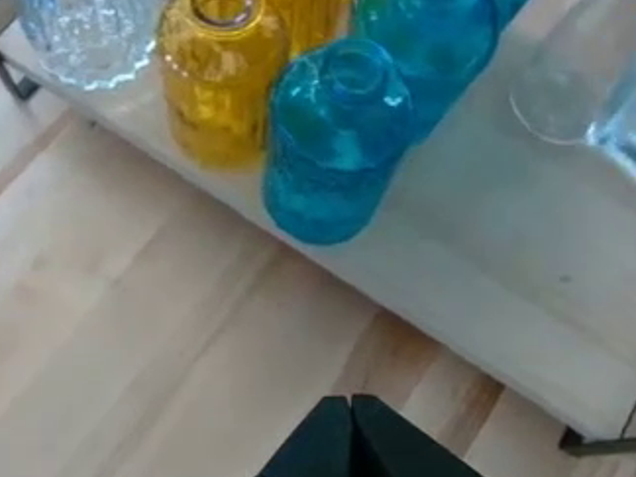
Question: Suppose a toss meant for the teal-blue vase at (342, 110) hit the yellow vase at (220, 26) instead. Did it go wide to the right or left of the target, as seen by the camera?
Answer: Left

Question: If this photo were turned upside down, would the yellow vase at (220, 26) show up to the right or left of the teal-blue vase at (342, 110)?
Answer: Right

Question: If the photo is rotated 90 degrees clockwise, which ends up farther right: the teal-blue vase at (342, 110) or the yellow vase at (220, 26)?
Answer: The yellow vase

